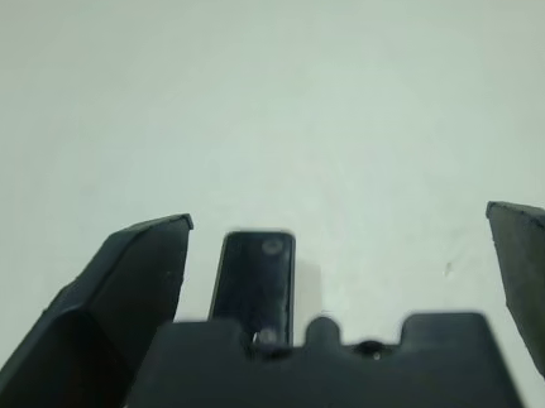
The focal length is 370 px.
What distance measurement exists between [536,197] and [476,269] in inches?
2.81

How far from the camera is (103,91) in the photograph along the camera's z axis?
0.881 ft

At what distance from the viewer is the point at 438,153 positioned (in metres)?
0.217

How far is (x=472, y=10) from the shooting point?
1.315ft

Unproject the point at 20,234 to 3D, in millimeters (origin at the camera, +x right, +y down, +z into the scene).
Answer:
(-107, 14, 179)

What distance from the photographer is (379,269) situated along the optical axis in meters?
0.158

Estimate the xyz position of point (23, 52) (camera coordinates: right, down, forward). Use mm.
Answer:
(-178, -109, 310)

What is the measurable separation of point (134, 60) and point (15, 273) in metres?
0.190

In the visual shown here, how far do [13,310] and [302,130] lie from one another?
0.164 m

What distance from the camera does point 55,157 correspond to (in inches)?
8.59

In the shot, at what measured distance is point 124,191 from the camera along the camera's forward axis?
0.650 ft

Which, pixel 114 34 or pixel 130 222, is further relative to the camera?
pixel 114 34

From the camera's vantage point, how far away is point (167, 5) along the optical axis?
38.3 centimetres

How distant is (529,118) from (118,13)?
0.352m

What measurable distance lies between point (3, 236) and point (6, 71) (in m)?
0.163

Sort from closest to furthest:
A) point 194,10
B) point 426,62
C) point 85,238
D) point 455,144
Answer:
point 85,238 < point 455,144 < point 426,62 < point 194,10

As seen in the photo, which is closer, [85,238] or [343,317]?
[343,317]

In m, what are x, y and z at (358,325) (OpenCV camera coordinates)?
(0.033, 0.047, 0.139)

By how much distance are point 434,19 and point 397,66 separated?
126 mm

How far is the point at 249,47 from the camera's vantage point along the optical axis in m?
0.321

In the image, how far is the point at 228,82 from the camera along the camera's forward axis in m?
0.278

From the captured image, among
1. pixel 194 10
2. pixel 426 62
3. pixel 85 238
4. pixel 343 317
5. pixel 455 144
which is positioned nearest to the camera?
pixel 343 317

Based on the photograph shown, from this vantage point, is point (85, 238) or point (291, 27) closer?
point (85, 238)
